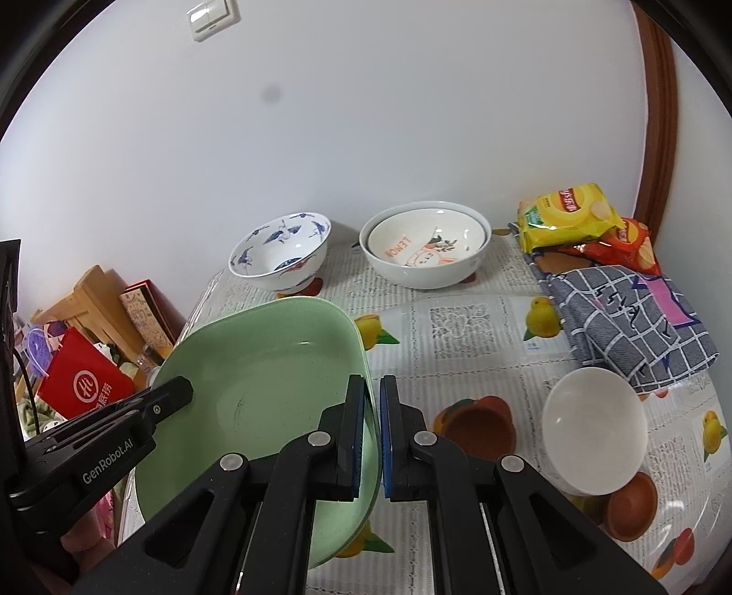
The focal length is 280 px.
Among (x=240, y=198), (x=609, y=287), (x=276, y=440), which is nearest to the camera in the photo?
(x=276, y=440)

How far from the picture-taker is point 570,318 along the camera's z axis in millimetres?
286

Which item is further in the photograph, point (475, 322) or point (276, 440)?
point (475, 322)

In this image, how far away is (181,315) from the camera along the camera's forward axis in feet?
2.330

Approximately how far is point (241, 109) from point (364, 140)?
0.228m

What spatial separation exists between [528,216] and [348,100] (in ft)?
1.127

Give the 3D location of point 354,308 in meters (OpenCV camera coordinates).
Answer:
(-0.025, -0.005, 0.407)

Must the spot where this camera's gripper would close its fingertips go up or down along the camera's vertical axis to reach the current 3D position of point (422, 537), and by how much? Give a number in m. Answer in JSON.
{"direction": "down", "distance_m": 0.165}

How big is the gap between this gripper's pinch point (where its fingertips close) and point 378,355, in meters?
0.214

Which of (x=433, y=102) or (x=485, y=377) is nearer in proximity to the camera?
(x=485, y=377)

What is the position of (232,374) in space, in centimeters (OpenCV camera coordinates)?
(-8.9, 4.0, 16.3)

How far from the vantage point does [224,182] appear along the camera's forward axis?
0.453 meters

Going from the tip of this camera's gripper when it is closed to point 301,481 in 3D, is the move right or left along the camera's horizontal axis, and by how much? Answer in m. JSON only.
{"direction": "left", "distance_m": 0.017}

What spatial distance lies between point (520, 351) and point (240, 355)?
29.8 centimetres

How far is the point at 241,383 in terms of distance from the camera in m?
0.158

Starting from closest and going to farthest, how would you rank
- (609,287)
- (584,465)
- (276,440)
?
(276,440) < (584,465) < (609,287)

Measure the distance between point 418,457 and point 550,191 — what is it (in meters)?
0.555

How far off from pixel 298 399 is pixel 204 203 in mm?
531

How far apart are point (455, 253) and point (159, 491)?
1.518ft

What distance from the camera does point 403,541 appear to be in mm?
191

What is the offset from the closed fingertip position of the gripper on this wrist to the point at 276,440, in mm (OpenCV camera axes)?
(-53, 33, 6)

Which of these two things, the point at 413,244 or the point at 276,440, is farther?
the point at 413,244

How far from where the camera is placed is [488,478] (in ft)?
0.198

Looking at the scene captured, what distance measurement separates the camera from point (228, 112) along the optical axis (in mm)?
355

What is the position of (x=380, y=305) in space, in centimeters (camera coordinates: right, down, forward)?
(1.2, -1.1, 40.3)

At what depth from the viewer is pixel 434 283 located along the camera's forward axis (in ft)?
1.210

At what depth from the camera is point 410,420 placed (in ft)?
0.284
